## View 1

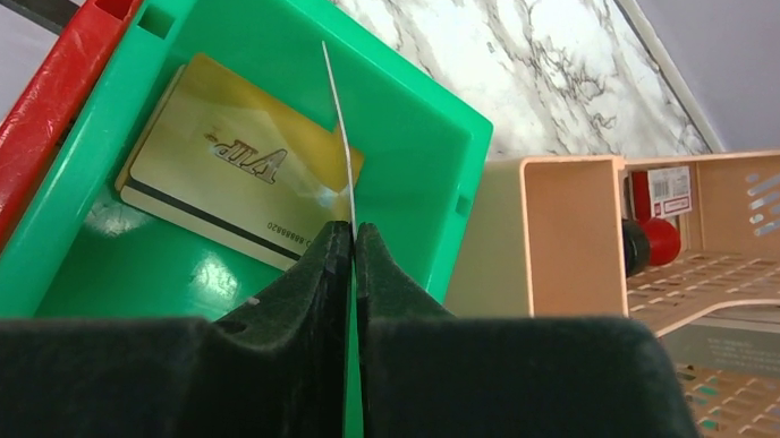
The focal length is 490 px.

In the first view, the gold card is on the left.
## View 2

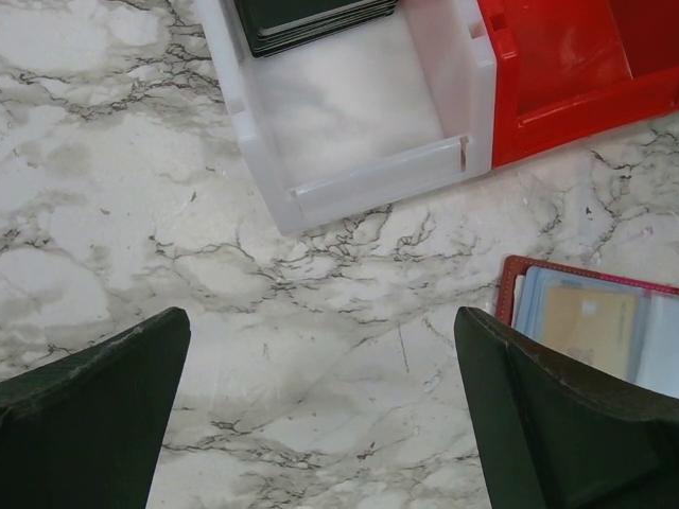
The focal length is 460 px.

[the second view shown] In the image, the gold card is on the right.
